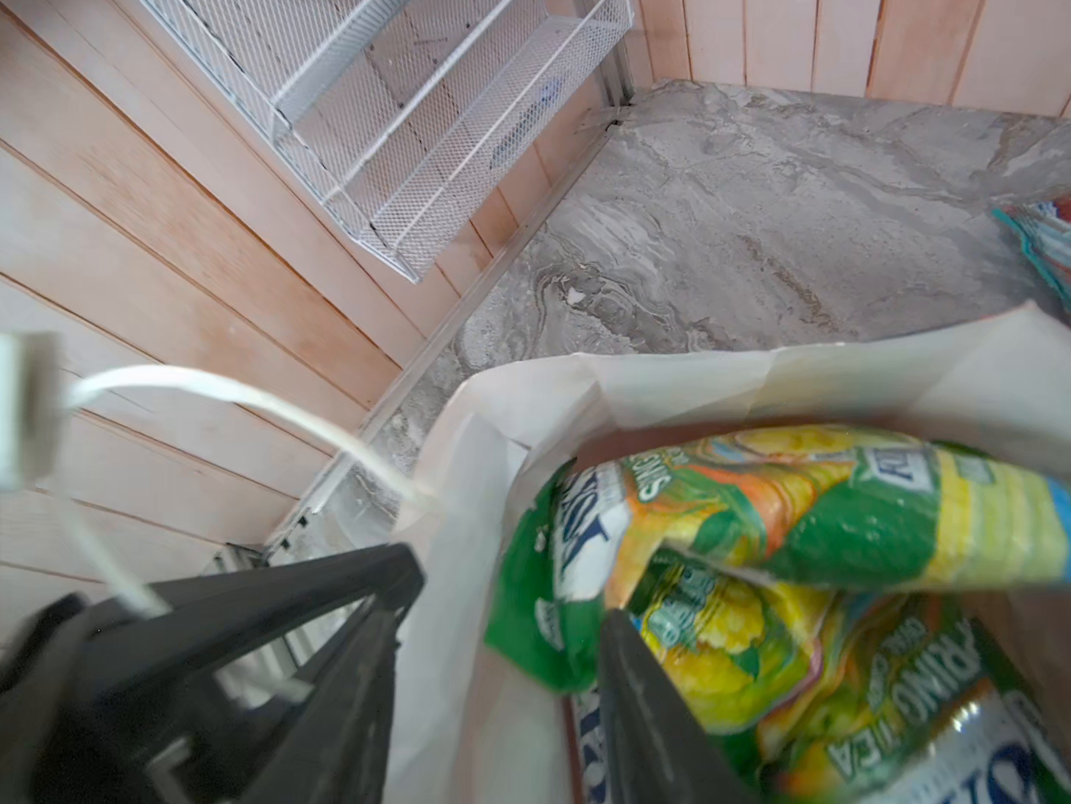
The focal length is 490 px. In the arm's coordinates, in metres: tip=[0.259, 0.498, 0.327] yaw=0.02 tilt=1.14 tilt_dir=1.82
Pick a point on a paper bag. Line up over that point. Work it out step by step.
Paper bag: at (1002, 385)
Going straight down, the gripper lands at: (699, 701)
Offset right in the picture ≈ 0.124 m
Offset up in the picture ≈ 0.059 m
Picture right, in the arm's axes = (cos(yaw), sin(yaw)) = (cos(0.02), sin(0.02)) = (1.000, 0.020)
Picture up, in the arm's axes = (-sin(yaw), cos(yaw)) = (-0.020, 1.000)
Move = offset right × picture right + offset up × picture up = 0.124 × (1.000, 0.020) + 0.059 × (-0.020, 1.000) = (0.123, 0.061) m
New position = tip + move = (0.259, 0.498) + (0.123, 0.061) = (0.382, 0.559) m
Distance to move = √(0.123² + 0.061²) = 0.137 m
Lined up to begin with (within 0.02 m)? 0.137 ≥ 0.02, so no
